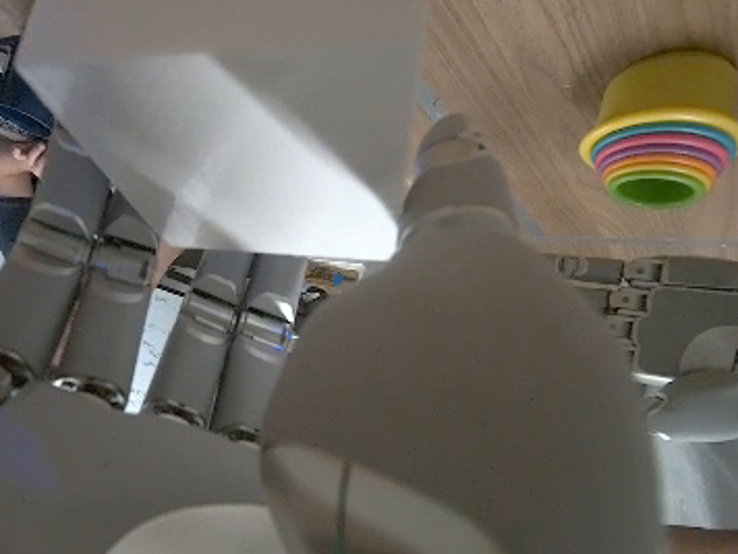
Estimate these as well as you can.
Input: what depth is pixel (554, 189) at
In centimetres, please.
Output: 57.1 cm.
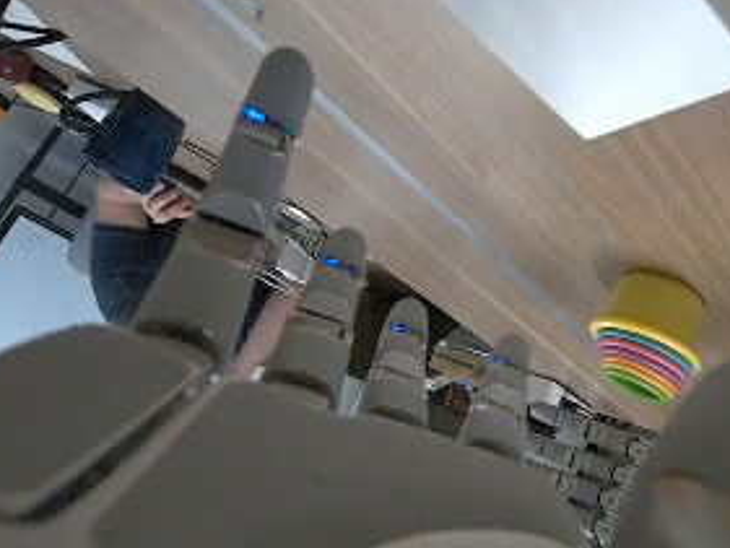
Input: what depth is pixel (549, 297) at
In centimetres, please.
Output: 54.9 cm.
